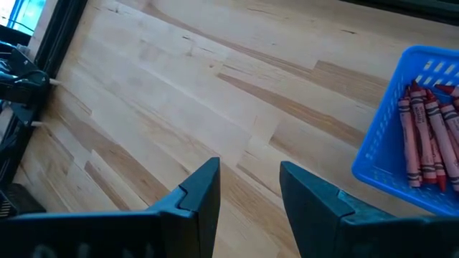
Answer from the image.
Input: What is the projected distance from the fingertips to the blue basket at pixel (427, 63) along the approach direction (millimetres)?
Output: ~97 mm.
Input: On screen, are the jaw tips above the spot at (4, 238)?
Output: Yes.
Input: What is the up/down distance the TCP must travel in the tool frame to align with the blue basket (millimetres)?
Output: Up by 40 mm.
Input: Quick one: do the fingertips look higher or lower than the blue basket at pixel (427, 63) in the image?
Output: Lower.
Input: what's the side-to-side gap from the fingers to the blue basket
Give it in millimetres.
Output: Right by 145 mm.
